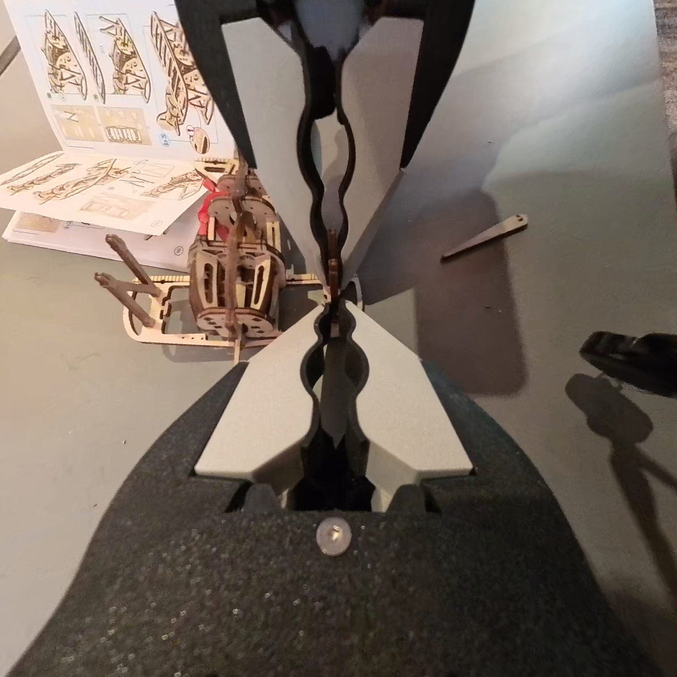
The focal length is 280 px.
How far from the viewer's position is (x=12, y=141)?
0.26 m

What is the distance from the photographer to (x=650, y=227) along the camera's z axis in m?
0.15

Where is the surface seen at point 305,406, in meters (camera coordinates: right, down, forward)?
(-0.009, 0.019, 0.080)

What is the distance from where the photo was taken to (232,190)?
14.1cm

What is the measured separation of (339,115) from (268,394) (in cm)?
10.4

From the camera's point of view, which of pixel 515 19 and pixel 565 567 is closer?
pixel 565 567

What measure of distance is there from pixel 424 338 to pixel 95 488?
195mm

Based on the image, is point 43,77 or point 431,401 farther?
point 43,77

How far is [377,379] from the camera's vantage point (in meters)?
0.09

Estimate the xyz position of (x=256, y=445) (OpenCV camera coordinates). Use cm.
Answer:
(-2.0, 2.6, 6.9)

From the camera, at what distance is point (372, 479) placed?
77 mm

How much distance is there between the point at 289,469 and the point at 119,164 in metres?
0.27

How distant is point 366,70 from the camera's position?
95 mm

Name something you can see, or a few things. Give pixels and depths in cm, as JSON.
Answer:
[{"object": "open instruction booklet", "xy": [91, 127], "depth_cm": 22.2}, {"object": "small dark wooden strut", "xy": [333, 261], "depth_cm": 14.0}, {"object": "wooden aeroplane model", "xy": [233, 288], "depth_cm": 12.7}]

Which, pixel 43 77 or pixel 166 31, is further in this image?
pixel 43 77

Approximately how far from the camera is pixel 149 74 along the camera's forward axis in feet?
0.64

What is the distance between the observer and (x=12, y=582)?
0.468 ft

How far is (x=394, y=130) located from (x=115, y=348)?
19.5cm
